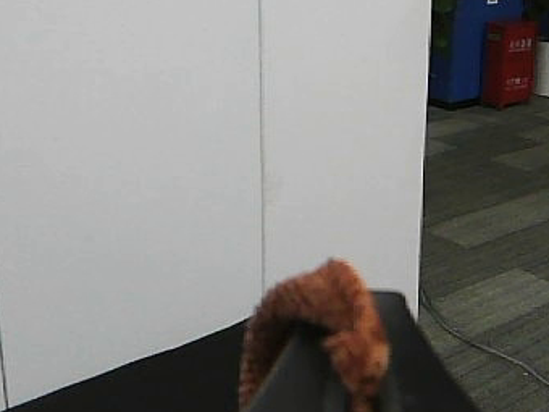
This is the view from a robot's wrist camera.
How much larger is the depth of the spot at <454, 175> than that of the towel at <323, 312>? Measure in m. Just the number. 3.74
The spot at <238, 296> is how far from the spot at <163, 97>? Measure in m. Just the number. 0.35
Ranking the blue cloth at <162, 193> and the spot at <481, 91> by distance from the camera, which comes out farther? No blue cloth in this image
